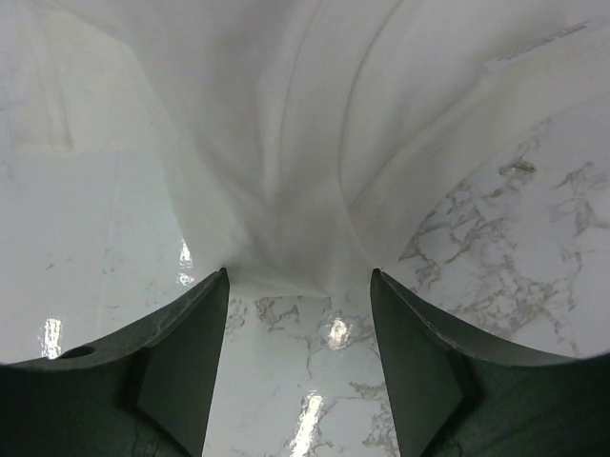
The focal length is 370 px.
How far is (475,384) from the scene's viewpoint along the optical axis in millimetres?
61

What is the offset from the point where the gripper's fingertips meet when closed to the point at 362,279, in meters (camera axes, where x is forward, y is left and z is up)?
(0.014, -0.028, -0.001)

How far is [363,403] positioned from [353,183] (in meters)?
0.107

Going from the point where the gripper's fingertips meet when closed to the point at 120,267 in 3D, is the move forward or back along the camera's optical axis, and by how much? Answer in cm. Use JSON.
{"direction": "forward", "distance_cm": 2.4}

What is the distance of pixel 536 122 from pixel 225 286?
0.134 m

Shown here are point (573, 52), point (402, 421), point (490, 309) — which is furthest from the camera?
point (490, 309)

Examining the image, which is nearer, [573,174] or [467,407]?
[467,407]

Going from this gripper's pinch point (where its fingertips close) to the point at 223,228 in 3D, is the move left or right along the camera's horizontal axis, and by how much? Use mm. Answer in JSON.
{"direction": "left", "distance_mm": 33}

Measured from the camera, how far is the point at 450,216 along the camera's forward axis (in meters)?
0.152

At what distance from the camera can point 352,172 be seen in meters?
0.151

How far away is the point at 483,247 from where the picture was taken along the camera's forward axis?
154 millimetres

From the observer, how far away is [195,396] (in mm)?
105

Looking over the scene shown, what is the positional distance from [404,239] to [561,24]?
0.095 m

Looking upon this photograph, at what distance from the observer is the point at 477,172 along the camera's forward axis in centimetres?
14.7

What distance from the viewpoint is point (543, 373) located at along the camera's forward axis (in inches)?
1.71

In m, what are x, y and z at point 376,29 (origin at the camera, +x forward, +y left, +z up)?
(0.138, -0.027, 0.074)

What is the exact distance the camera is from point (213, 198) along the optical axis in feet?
0.524

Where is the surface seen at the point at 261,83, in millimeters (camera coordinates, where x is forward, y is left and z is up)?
(147, 17, 58)

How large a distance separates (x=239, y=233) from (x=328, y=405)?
0.095 meters

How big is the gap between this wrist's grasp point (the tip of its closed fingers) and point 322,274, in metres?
0.017

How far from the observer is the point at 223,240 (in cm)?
16.3

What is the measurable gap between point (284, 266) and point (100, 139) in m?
0.095

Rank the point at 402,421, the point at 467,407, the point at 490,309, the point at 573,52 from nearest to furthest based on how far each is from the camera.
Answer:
the point at 467,407 → the point at 402,421 → the point at 573,52 → the point at 490,309

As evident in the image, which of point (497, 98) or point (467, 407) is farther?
point (497, 98)

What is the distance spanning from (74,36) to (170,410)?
0.482ft

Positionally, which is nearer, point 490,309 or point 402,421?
point 402,421

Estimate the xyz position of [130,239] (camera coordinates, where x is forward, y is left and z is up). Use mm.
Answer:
(168, 79, -5)
